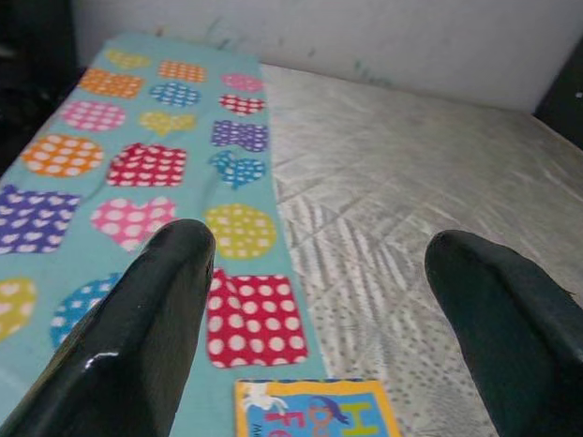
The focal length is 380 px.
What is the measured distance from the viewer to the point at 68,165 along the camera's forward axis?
2.219 ft

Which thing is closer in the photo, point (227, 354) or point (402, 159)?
point (227, 354)

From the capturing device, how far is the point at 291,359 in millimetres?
484

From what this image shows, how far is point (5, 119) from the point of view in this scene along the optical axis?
1.021m

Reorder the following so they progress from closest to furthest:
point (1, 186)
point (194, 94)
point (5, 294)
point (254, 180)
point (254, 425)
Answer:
point (254, 425) < point (5, 294) < point (1, 186) < point (254, 180) < point (194, 94)

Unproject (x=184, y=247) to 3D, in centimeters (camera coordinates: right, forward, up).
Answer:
(-2.4, 8.5, -0.6)

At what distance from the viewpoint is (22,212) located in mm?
571

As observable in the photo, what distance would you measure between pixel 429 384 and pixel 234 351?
10.27 inches

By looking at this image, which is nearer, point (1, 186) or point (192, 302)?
point (192, 302)

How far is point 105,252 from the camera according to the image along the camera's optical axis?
547mm

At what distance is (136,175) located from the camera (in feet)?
2.292

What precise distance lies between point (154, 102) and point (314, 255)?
573 millimetres

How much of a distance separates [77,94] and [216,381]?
745mm

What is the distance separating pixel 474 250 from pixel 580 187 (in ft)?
4.581

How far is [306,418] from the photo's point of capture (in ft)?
1.385

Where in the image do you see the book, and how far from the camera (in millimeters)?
[319, 412], 432 millimeters

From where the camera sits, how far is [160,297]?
6.8 centimetres

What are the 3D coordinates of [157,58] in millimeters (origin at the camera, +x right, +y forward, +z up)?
(-392, 1129, 470)
